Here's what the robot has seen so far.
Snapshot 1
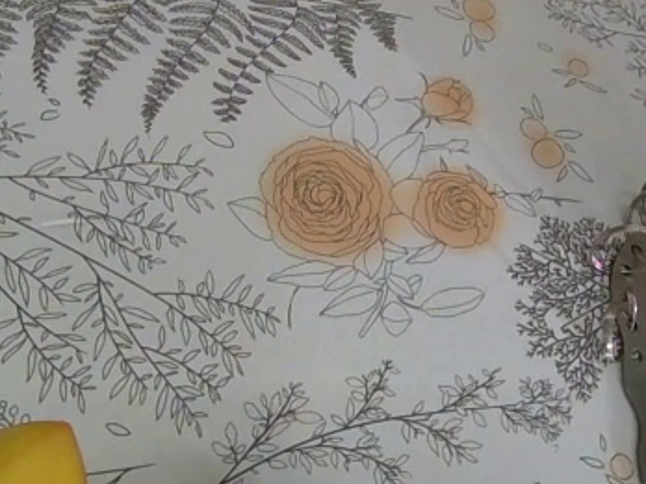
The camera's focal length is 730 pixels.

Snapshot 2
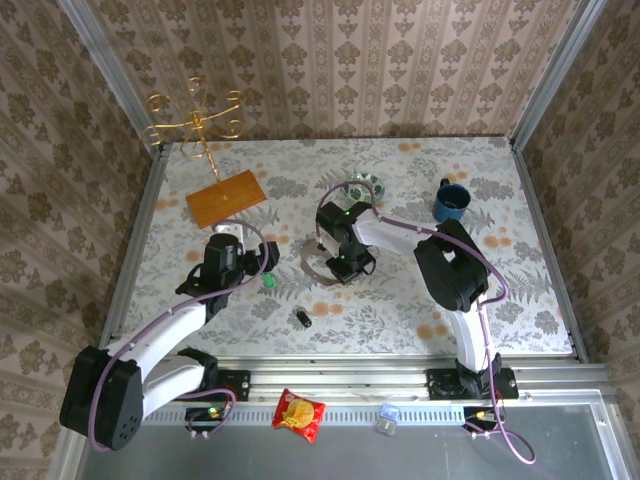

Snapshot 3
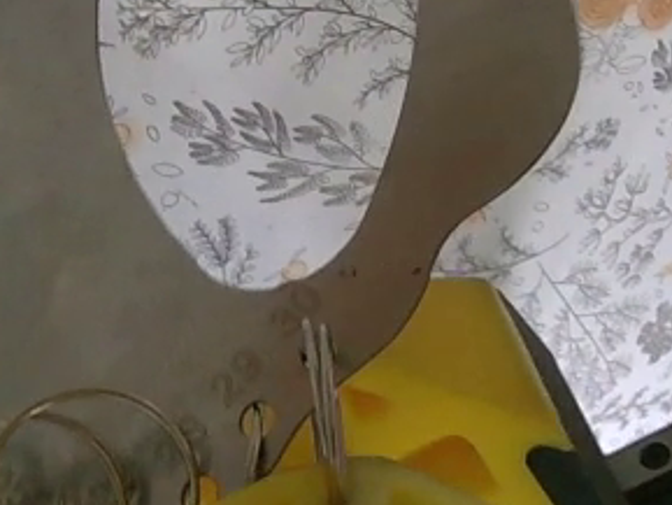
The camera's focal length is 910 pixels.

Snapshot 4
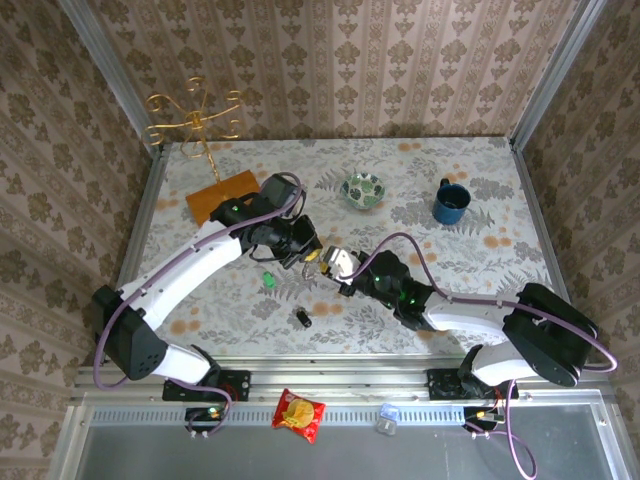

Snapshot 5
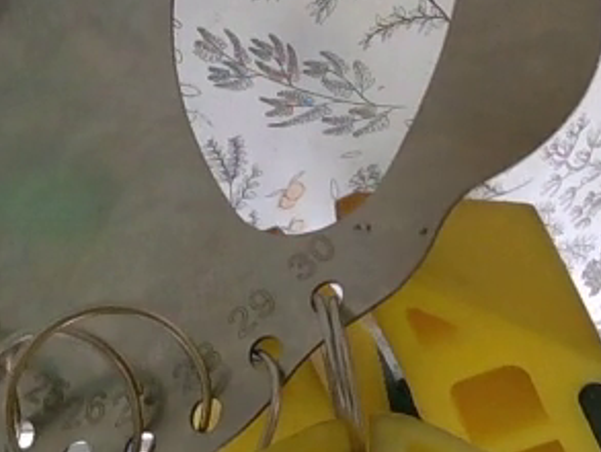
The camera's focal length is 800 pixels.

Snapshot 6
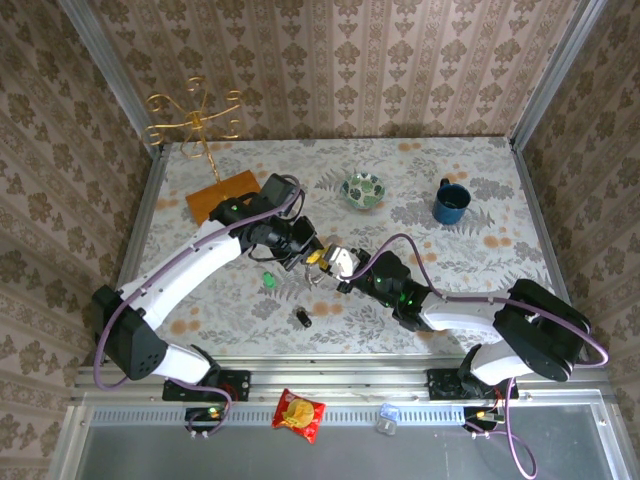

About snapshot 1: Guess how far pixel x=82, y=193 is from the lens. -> 20.4 cm
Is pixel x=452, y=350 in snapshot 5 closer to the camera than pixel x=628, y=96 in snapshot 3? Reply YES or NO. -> YES
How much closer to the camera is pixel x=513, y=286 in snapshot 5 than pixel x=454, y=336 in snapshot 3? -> 2.2 cm
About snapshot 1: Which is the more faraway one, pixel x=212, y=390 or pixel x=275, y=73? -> pixel x=275, y=73
